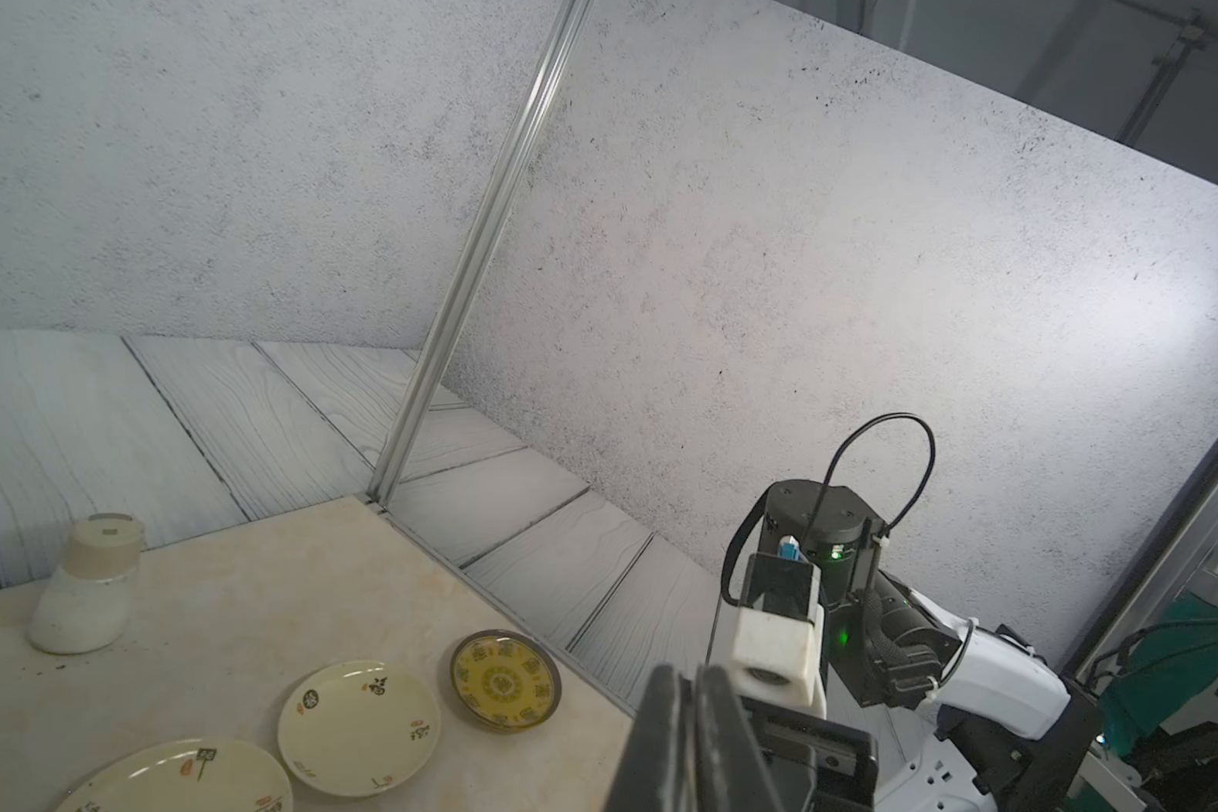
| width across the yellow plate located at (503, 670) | 0.147 m. |
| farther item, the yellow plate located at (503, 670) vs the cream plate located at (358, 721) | The yellow plate. |
